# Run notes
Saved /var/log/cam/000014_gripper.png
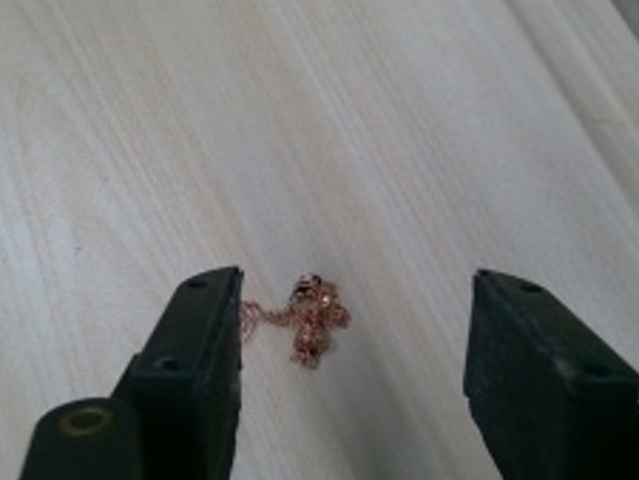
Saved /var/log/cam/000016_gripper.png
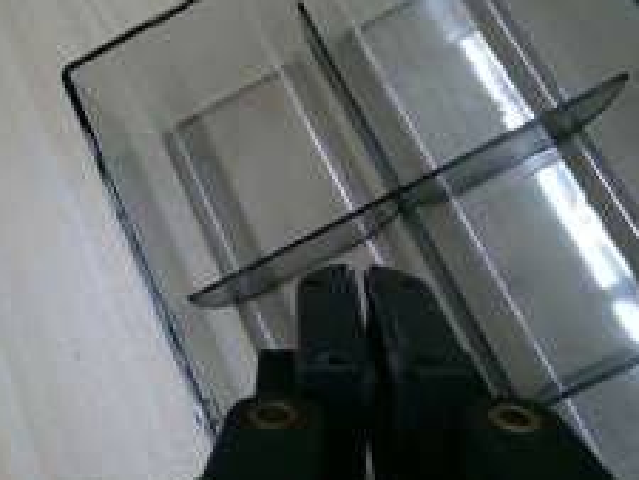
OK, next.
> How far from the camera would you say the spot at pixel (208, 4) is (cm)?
15.1 cm.
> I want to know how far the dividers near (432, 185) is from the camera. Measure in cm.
15.8 cm.
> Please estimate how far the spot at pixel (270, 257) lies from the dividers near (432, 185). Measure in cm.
4.5 cm.
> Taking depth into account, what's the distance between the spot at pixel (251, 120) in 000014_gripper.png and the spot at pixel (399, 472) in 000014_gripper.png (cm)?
9.6 cm.
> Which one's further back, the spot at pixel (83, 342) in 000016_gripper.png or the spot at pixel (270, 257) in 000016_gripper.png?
The spot at pixel (83, 342) in 000016_gripper.png.
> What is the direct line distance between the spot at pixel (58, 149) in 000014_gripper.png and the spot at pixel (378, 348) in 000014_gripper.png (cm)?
10.0 cm.
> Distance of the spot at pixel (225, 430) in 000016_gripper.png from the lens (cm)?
6.8 cm.
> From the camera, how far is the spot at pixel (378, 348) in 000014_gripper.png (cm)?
14.9 cm.
